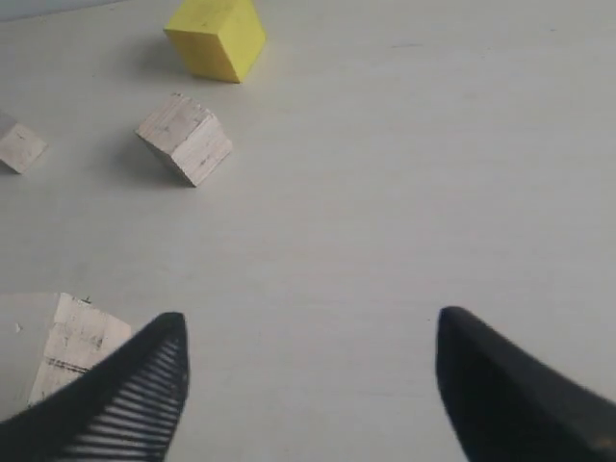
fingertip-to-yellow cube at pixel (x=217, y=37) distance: 35.6 cm.
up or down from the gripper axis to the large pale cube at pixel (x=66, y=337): Down.
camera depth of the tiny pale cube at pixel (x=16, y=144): 45.9 cm.
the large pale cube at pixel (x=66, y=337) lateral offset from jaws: Left 14.5 cm.
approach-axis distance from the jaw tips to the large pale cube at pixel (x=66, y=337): 14.7 cm.
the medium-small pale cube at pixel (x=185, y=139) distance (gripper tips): 28.5 cm.
